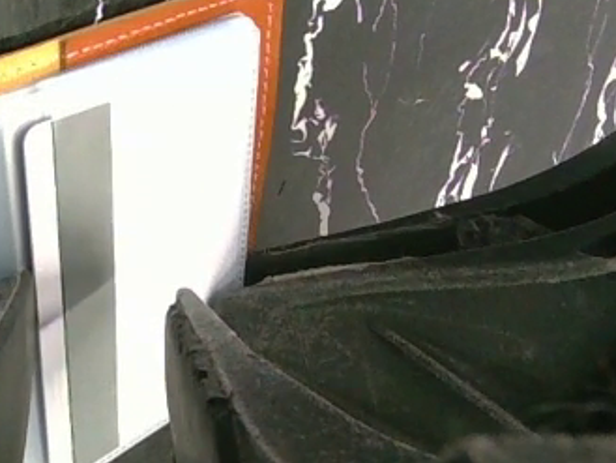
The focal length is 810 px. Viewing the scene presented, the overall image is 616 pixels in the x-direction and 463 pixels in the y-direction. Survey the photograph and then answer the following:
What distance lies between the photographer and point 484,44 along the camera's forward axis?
10.95 inches

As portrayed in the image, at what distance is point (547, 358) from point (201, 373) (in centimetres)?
9.1

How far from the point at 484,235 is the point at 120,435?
9.2cm

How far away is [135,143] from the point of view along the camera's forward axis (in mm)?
150

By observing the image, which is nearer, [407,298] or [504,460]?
[504,460]

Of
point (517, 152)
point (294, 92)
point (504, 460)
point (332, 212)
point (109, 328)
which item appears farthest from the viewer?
point (517, 152)

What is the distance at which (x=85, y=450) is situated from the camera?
0.570ft

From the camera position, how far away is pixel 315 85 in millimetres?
208

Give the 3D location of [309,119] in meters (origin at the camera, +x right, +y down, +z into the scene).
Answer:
(0.000, -0.029, 0.212)

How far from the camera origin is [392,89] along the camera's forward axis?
241 millimetres

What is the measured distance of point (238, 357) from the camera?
0.107 m

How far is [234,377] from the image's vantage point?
3.88 inches

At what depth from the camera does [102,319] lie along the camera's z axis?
16.1 centimetres

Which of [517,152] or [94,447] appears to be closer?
[94,447]

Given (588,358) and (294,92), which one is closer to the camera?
(588,358)

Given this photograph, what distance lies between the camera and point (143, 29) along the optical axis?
5.78 inches

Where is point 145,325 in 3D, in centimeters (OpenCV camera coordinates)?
(-3.5, 2.0, 17.3)

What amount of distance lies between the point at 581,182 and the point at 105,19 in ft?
0.352

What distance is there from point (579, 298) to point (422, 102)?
0.109m

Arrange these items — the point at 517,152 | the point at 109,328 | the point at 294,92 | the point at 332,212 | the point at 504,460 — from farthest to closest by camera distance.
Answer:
the point at 517,152 → the point at 332,212 → the point at 294,92 → the point at 109,328 → the point at 504,460

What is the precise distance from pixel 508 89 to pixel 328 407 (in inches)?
9.34

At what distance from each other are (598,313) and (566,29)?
0.193 metres

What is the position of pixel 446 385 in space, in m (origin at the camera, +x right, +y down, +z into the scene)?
(0.026, 0.031, 0.175)
